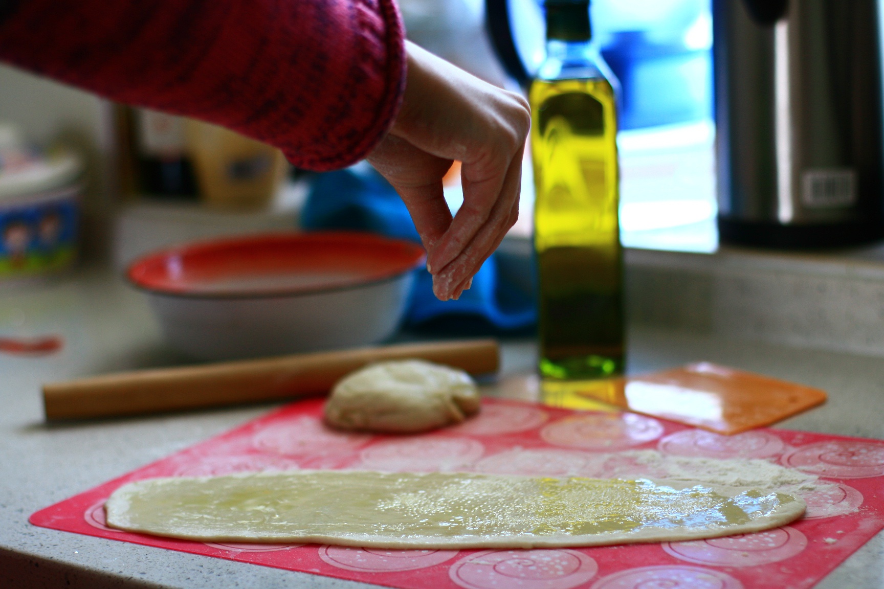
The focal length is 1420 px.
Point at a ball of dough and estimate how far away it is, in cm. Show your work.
Position in the image: (401, 398)
Endpoints: (325, 404), (477, 392)
Size in the image = √((477 − 325)² + (404 − 392)²) = 152 px
Actual size ≈ 9.5 cm
Distance = focal length × actual size ÷ size in the image = 1420 × 9.5 ÷ 152 = 88.8 cm
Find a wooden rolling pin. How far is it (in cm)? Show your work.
Position in the image: (245, 378)
Endpoints: (43, 403), (496, 349)
Size in the image = √((496 − 43)² + (403 − 349)²) = 456 px
Actual size ≈ 30.2 cm
Distance = focal length × actual size ÷ size in the image = 1420 × 30.2 ÷ 456 = 94.0 cm
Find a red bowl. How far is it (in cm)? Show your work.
Position in the image: (279, 293)
Endpoints: (149, 301), (412, 282)
Size in the image = √((412 − 149)² + (301 − 282)²) = 264 px
Actual size ≈ 18.8 cm
Distance = focal length × actual size ÷ size in the image = 1420 × 18.8 ÷ 264 = 101.1 cm
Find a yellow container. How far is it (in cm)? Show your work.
Position in the image: (234, 167)
Endpoints: (186, 135), (273, 194)
Size in the image = √((273 − 186)² + (194 − 135)²) = 105 px
Actual size ≈ 9.9 cm
Distance = focal length × actual size ÷ size in the image = 1420 × 9.9 ÷ 105 = 133.9 cm
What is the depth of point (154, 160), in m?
1.43
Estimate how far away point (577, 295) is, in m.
0.94
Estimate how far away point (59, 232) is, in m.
1.32
